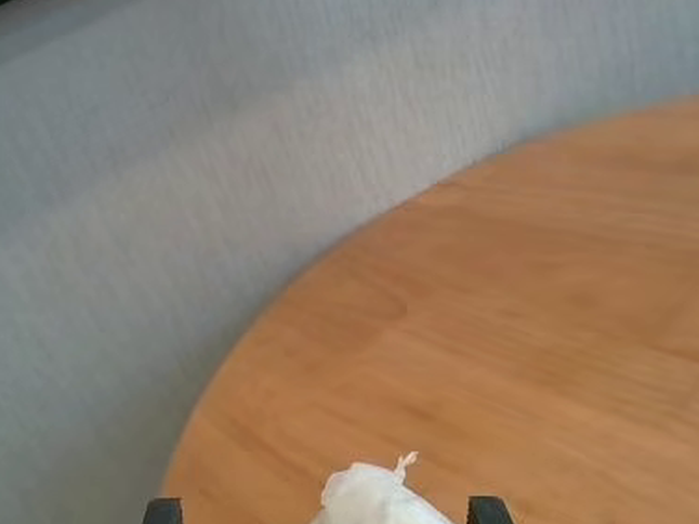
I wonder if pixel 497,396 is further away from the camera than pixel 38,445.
Nope
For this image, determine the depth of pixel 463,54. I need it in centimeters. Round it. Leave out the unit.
56
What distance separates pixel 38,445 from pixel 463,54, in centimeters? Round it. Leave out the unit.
43
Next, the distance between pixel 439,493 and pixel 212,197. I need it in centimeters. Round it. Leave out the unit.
27
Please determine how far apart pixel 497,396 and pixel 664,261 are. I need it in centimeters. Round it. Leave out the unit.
13
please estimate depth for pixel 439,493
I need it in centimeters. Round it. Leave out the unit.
32
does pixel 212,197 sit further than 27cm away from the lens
Yep
